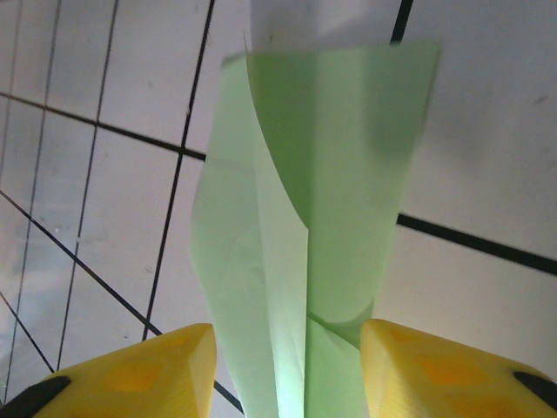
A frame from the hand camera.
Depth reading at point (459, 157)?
10.1 centimeters
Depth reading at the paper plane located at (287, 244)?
13.7 centimeters
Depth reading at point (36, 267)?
30.0 centimeters
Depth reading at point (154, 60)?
19.7 centimeters
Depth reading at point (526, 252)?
9.1 centimeters
